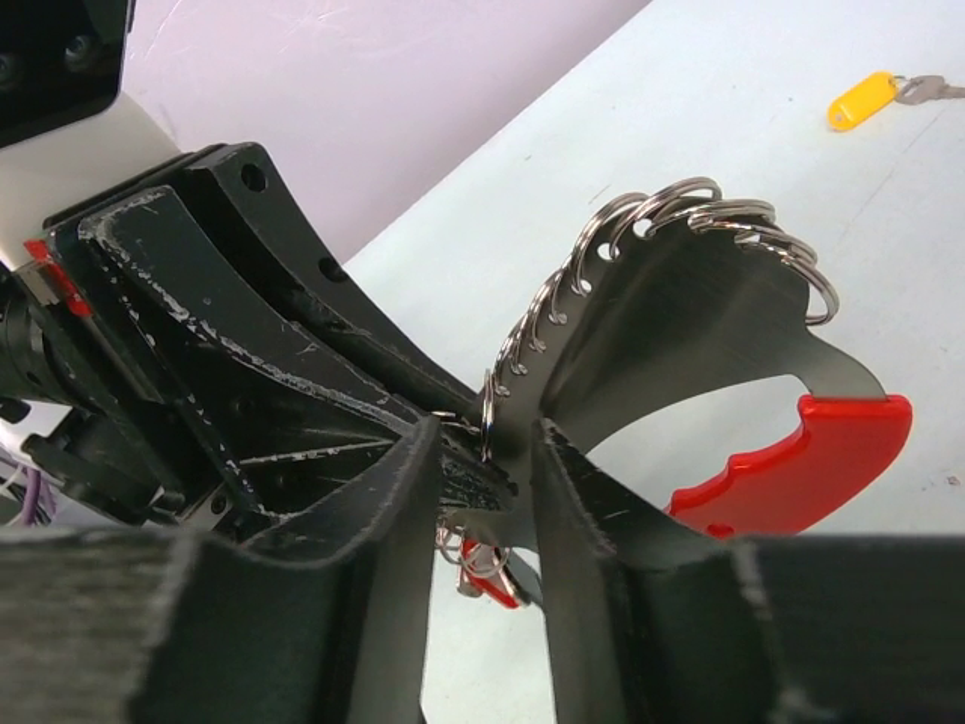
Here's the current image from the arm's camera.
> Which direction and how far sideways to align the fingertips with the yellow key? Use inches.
right 10.1 inches
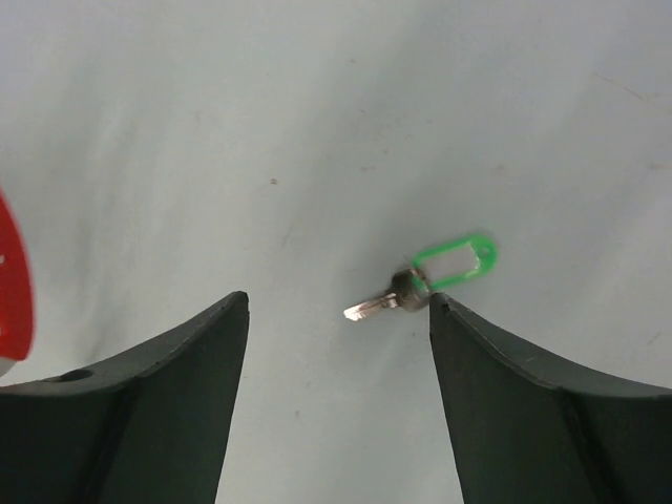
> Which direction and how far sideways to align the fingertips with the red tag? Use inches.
left 6.9 inches
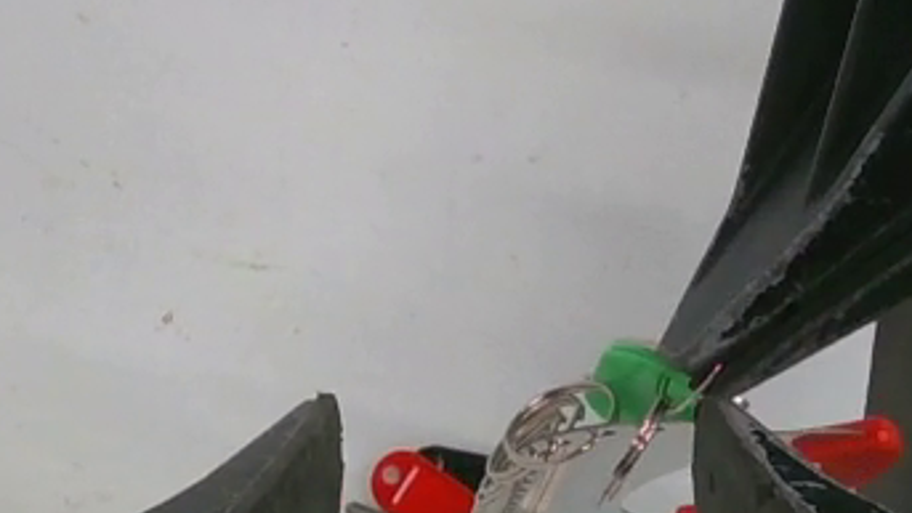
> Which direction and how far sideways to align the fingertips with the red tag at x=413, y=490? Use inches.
left 1.4 inches
